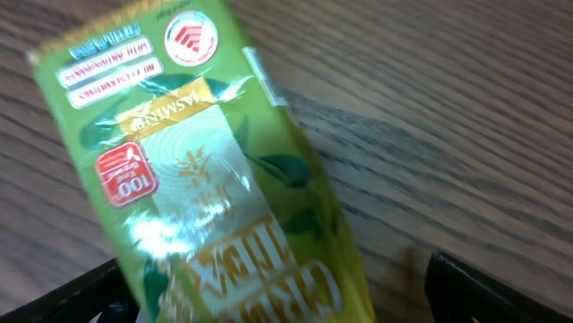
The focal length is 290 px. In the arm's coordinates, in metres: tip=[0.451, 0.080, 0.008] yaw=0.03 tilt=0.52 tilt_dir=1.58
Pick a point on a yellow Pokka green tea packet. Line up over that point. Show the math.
Yellow Pokka green tea packet: at (203, 179)
Going straight down, the gripper lands at: (283, 266)
Error right in the picture ≈ -0.020 m
Error up in the picture ≈ 0.028 m
Picture right, in the arm's axes = (cos(yaw), sin(yaw)) = (cos(0.03), sin(0.03)) = (1.000, 0.030)
Picture up, in the arm's axes = (-sin(yaw), cos(yaw)) = (-0.030, 1.000)
Move = error right × picture right + error up × picture up = -0.020 × (1.000, 0.030) + 0.028 × (-0.030, 1.000) = (-0.021, 0.027) m
Target = tip + move = (0.451, 0.080) + (-0.021, 0.027) = (0.430, 0.107) m
Distance to move = √((-0.021)² + 0.027²) = 0.034 m
Already lined up (within 0.02 m)? 0.034 ≥ 0.02, so no
